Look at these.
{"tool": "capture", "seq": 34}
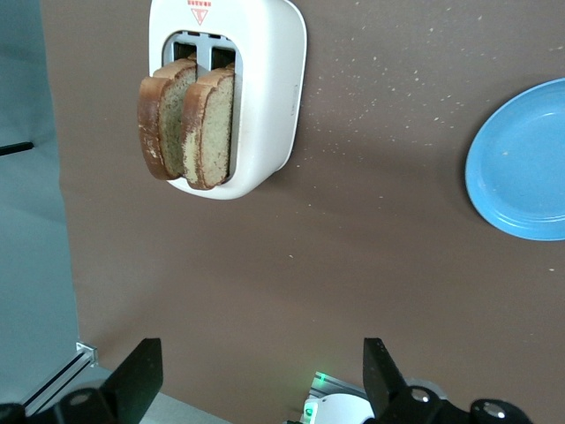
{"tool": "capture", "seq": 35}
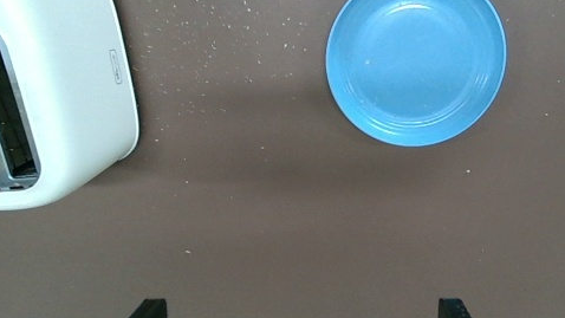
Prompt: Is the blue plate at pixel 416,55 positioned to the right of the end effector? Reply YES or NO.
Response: YES

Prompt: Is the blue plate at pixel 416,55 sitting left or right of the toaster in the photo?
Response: right

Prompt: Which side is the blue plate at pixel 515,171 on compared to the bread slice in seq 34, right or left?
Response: right

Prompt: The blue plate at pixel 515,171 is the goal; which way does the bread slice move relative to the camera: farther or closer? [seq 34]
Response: farther

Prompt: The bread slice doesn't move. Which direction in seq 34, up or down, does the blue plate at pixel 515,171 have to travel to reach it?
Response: up

